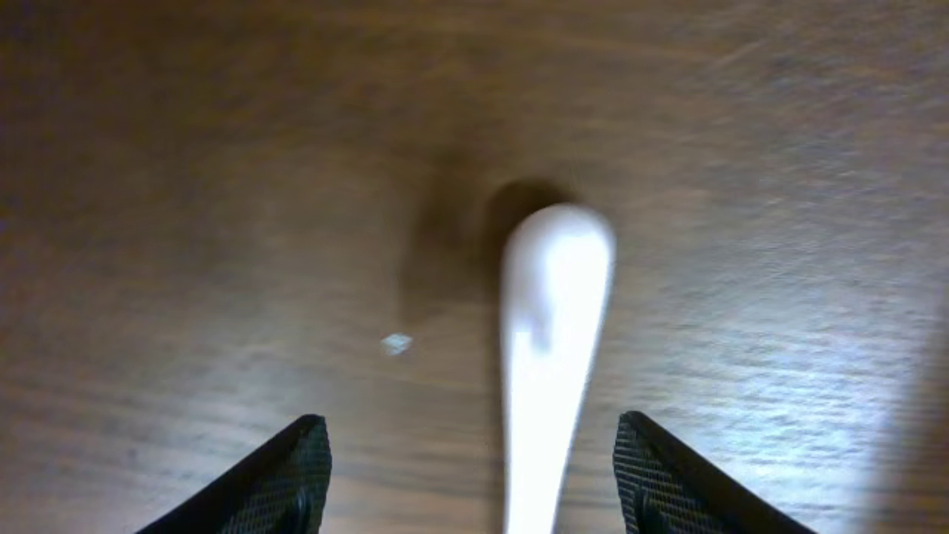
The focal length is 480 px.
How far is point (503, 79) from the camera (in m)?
0.096
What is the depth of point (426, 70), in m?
0.095
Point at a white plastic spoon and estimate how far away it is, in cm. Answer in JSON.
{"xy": [561, 245], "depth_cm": 10.2}
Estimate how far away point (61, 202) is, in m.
0.104
